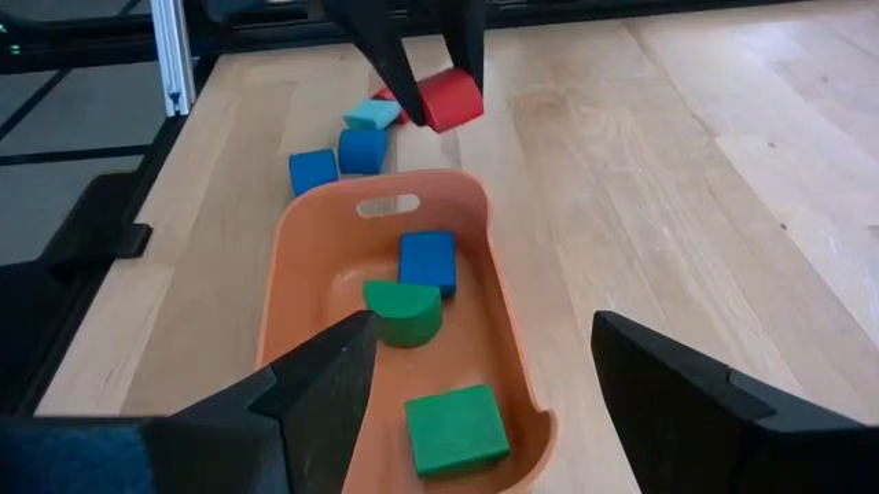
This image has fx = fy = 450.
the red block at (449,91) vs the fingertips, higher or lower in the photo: higher
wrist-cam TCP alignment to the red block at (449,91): 0.008 meters left; 0.051 meters up
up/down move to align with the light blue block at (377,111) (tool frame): 0.034 meters up
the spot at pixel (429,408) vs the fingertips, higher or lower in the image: lower
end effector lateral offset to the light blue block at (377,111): 0.062 meters left
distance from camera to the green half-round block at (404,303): 0.218 meters
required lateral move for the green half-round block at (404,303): left
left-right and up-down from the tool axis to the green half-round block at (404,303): 0.030 meters left; 0.046 meters down
